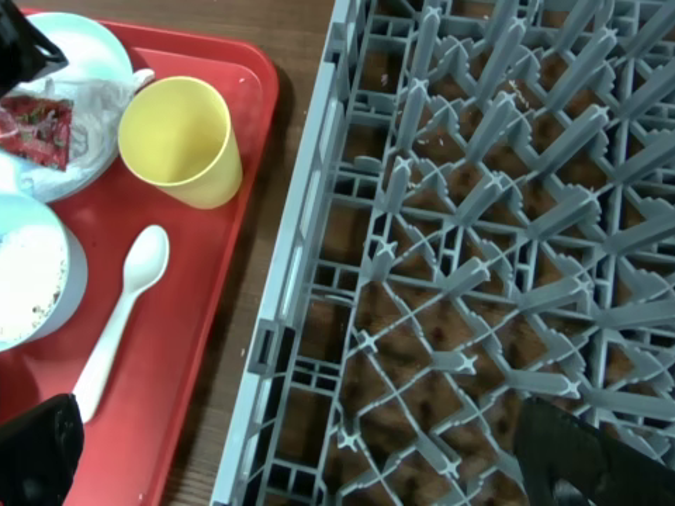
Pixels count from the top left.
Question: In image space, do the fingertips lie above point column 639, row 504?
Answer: Yes.

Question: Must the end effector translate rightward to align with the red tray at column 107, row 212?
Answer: no

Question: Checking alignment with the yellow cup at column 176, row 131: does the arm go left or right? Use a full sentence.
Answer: With respect to the fingers, the yellow cup at column 176, row 131 is located on the left.

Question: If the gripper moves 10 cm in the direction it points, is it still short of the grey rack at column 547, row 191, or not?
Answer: yes

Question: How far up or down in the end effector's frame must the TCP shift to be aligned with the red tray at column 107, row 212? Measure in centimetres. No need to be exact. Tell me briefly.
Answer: It's 6 cm down.

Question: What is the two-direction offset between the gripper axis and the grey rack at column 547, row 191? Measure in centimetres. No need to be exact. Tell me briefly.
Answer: Move the gripper 19 cm right and 3 cm down.

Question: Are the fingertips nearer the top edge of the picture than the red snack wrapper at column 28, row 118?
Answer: No.

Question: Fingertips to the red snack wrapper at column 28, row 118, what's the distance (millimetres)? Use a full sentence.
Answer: The red snack wrapper at column 28, row 118 is located 373 mm from the end effector's fingertips.

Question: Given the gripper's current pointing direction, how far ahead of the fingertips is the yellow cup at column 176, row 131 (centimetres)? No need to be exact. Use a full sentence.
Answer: Moving straight along its axis, the tool tip reaches the level of the yellow cup at column 176, row 131 after 27 cm.

